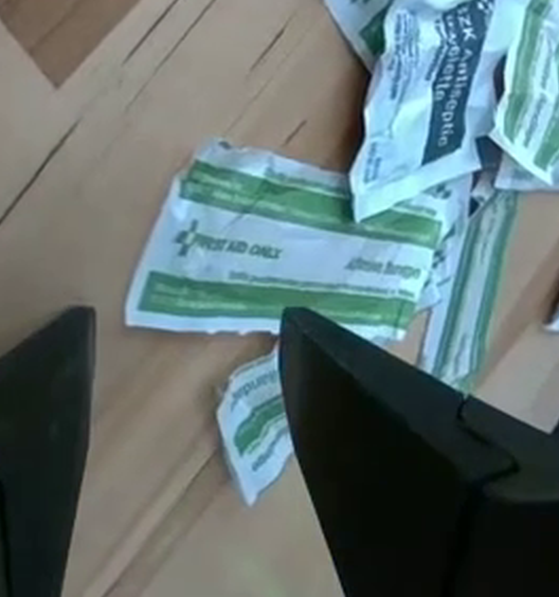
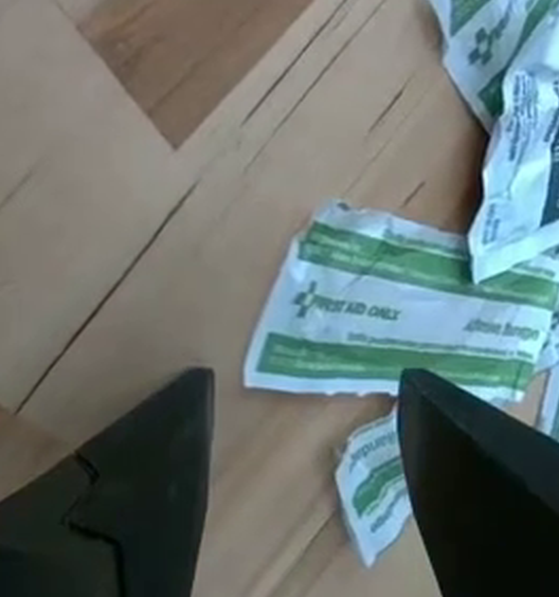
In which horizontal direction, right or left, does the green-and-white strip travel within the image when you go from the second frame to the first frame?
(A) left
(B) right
A
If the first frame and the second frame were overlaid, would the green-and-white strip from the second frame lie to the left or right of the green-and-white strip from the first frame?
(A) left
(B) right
B
